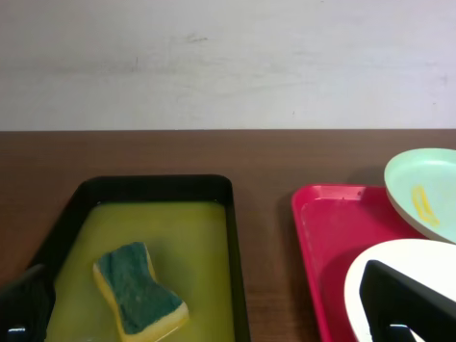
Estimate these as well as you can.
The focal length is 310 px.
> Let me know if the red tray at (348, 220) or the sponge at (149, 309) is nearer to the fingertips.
sponge
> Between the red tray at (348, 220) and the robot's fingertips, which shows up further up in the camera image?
the red tray at (348, 220)
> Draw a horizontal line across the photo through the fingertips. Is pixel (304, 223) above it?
yes
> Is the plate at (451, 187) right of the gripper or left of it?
right
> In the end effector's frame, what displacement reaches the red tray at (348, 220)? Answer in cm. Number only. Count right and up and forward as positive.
(16.7, -14.8, 23.9)
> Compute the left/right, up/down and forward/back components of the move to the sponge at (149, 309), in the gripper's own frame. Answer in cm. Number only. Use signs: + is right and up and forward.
(-4.7, -13.6, 10.2)
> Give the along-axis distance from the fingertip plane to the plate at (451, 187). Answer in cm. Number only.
28.0
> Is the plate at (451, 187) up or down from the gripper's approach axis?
down
